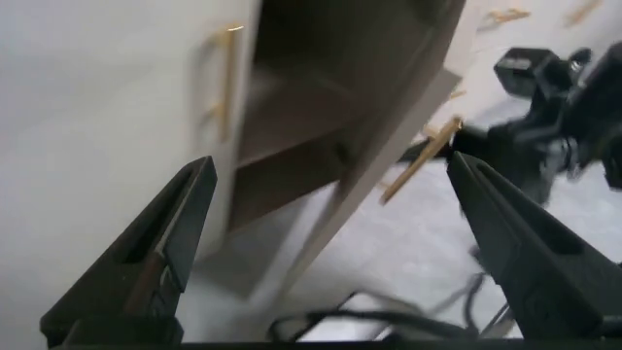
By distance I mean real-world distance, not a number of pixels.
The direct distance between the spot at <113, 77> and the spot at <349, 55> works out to four hundred seventy-five millimetres.
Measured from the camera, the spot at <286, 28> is seven hundred forty-one millimetres away.
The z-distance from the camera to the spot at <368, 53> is six hundred thirty-nine millimetres.
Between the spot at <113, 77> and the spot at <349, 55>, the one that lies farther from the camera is the spot at <349, 55>.
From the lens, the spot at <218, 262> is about eight hundred forty-seven millimetres away.
